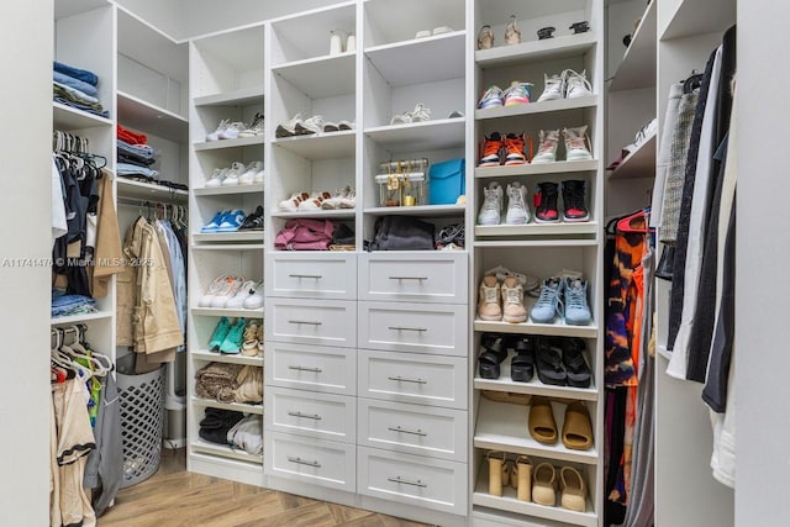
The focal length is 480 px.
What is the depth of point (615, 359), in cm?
175.8
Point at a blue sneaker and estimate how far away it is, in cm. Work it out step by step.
Position in the image: (577, 301)
Edge pixels: (574, 278), (579, 325)
Size in pixels = √((579 - 574)² + (325 - 278)²) = 47 px
True size ≈ 18.4 cm
Distance from the camera = focal length × true size / size in pixels = 480 × 18.4 / 47 = 187.9 cm
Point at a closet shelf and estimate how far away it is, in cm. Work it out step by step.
Position in the image: (536, 51)
Edge pixels: (475, 61), (596, 41)
Size in pixels = √((596 - 475)² + (61 - 41)²) = 123 px
True size ≈ 48.6 cm
Distance from the camera = focal length × true size / size in pixels = 480 × 48.6 / 123 = 189.7 cm
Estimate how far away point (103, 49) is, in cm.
207.2
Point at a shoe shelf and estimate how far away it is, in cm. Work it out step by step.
Position in the image: (517, 433)
Edge pixels: (478, 419), (596, 457)
Size in pixels = √((596 - 478)² + (457 - 419)²) = 124 px
True size ≈ 50.8 cm
Distance from the camera = focal length × true size / size in pixels = 480 × 50.8 / 124 = 196.6 cm
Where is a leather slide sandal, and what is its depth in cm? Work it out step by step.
Position in the image: (542, 421)
Edge pixels: (537, 396), (546, 443)
Size in pixels = √((546 - 537)² + (443 - 396)²) = 48 px
True size ≈ 19.2 cm
Distance from the camera = focal length × true size / size in pixels = 480 × 19.2 / 48 = 192.0 cm
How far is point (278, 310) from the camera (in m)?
2.161
